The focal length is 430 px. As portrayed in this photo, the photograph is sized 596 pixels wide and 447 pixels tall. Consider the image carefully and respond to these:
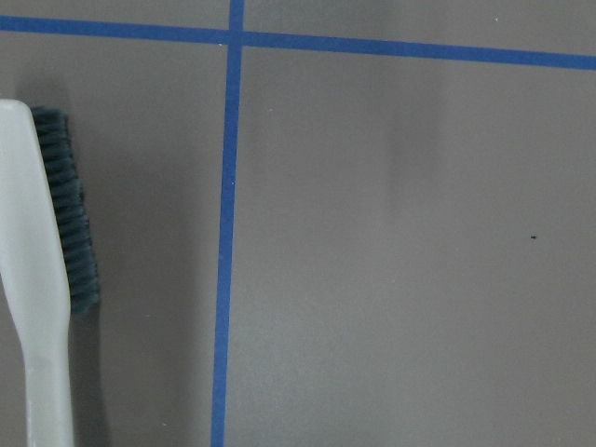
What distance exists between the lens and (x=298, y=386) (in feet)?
1.081

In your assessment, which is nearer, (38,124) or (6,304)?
(38,124)

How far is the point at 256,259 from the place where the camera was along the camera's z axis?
320mm

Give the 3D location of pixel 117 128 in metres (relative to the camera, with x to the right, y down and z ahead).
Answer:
(-0.130, -0.067, 0.308)

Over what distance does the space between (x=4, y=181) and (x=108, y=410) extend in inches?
7.21

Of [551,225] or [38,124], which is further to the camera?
[551,225]

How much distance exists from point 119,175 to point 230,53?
0.388 feet

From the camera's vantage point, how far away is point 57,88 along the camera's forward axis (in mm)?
304

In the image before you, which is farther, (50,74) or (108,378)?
(108,378)

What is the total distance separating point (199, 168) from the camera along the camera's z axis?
31.2 cm

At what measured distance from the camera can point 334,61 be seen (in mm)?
309

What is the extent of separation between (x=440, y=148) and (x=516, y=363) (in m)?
0.178

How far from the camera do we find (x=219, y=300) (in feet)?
1.054

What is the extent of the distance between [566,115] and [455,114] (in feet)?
0.275

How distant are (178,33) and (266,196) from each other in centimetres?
13.0

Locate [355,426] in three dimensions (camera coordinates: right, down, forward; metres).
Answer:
(0.043, 0.159, 0.334)

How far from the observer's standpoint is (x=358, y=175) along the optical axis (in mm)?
317

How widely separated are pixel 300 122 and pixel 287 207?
6.2 cm

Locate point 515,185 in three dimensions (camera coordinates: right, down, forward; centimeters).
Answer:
(16.2, -2.7, 32.2)

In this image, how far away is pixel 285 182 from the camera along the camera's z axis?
316 millimetres

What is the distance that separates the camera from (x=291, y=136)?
1.026 feet
